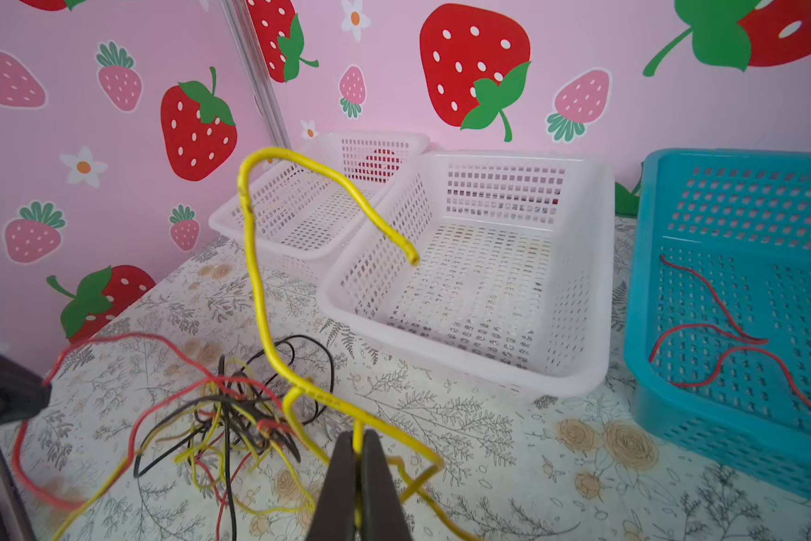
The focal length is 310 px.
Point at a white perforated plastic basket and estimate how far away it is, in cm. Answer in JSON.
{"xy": [500, 311], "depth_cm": 39.7}
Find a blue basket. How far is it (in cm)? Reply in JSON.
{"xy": [727, 204], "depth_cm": 37.7}
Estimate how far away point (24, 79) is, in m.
0.456
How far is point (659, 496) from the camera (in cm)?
25.2
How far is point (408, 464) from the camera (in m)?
0.304
